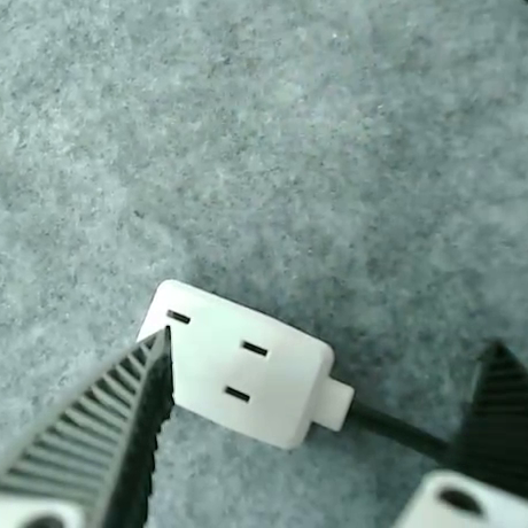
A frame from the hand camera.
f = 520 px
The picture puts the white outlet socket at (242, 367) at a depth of 12.9 cm.
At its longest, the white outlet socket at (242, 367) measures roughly 5.7 cm.
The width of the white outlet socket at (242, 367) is 2.9 cm.
